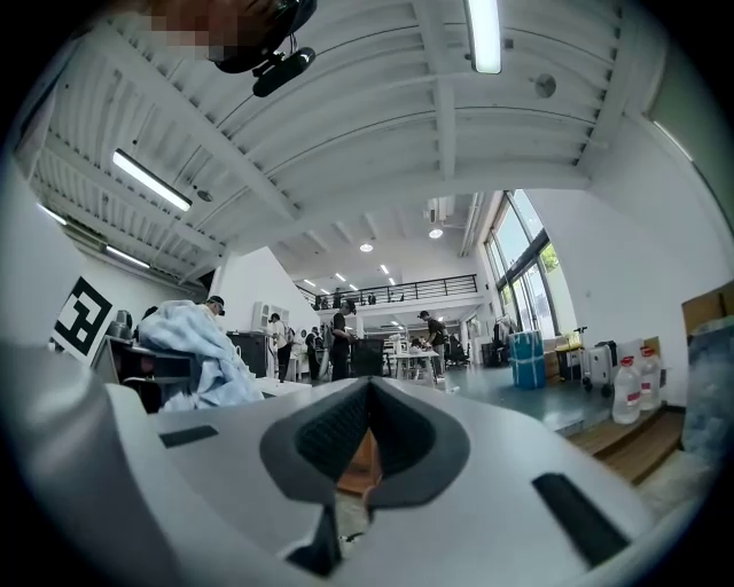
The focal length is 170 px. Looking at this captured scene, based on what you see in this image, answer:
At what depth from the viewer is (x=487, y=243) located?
232.83 inches

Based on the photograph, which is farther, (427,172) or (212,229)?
(212,229)

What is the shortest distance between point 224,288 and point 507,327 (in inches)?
279.44

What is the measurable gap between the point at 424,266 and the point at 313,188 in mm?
5772

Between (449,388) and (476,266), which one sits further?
(476,266)

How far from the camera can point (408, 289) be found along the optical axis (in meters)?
6.876

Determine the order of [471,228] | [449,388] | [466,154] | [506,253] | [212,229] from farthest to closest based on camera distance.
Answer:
[471,228] > [506,253] > [449,388] > [212,229] > [466,154]

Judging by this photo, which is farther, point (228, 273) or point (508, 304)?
point (508, 304)

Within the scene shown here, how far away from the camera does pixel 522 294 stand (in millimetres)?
4016

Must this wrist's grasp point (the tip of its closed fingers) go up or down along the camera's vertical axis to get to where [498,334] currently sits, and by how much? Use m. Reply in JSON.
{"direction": "down", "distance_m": 1.280}

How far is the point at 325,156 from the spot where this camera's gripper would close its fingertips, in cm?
209.6

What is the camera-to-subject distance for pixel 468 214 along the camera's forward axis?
5.430 m

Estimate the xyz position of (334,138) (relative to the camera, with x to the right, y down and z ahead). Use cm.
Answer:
(-34.5, -149.8, 132.1)

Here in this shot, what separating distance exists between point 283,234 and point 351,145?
152.1 centimetres

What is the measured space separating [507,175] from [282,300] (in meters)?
5.407

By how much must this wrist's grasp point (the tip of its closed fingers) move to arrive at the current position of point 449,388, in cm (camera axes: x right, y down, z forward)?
(160.0, 186.3, 296.3)

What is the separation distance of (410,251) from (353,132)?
20.189 ft

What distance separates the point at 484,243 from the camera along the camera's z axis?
20.151 feet

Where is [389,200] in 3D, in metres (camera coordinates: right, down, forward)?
(0.218, -1.057, 1.814)

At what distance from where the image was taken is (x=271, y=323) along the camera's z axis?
394.5 cm

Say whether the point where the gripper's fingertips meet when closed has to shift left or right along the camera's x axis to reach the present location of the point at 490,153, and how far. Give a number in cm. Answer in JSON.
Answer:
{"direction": "right", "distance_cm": 131.1}

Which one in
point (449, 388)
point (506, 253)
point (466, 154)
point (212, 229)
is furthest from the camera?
point (506, 253)

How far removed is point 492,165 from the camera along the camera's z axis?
56.47 inches

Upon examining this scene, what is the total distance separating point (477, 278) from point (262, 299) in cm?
753.6

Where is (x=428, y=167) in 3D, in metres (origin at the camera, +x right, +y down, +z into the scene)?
(0.658, -1.420, 1.653)

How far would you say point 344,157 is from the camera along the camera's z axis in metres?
1.537

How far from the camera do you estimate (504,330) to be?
450.0 centimetres
